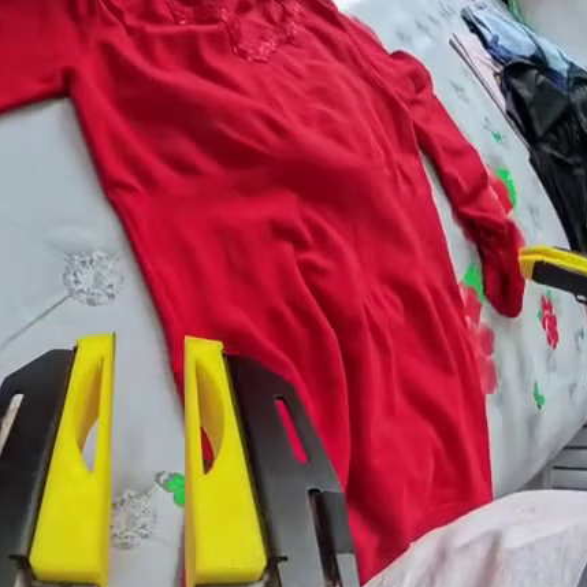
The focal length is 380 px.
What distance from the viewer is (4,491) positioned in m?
0.053

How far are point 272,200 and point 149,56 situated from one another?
154mm

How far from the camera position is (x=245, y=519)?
0.220ft

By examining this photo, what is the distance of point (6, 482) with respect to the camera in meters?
0.054

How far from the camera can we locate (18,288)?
0.591 ft

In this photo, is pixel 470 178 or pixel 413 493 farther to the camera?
pixel 470 178

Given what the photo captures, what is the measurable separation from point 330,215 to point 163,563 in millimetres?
277

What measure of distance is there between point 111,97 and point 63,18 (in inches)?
3.93

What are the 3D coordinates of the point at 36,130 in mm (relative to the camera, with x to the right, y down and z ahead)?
(-163, -118, 209)

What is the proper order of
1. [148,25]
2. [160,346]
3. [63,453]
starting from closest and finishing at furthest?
[63,453] → [160,346] → [148,25]

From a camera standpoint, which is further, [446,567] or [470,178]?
[470,178]

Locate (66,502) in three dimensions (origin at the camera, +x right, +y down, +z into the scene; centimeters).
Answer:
(-4.1, 4.0, 5.7)

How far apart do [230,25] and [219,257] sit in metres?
0.233

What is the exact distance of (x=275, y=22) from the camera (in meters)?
0.381

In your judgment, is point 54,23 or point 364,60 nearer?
point 54,23

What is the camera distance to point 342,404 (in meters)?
0.267

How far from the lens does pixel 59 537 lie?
0.166 ft

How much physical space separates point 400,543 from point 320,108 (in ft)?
1.227

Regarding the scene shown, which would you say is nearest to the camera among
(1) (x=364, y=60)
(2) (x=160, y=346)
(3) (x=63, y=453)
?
(3) (x=63, y=453)

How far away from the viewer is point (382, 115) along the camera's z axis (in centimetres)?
41.8

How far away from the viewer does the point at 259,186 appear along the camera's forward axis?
11.24 inches

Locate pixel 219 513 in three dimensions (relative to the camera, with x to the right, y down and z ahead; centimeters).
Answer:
(-1.2, 4.2, 6.6)

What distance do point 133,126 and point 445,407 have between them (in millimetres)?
340
